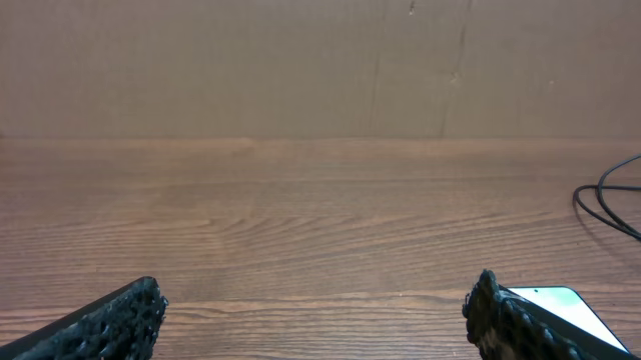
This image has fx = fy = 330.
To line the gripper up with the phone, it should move 217 millimeters right and 156 millimeters down.
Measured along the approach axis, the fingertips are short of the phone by 147 millimeters.
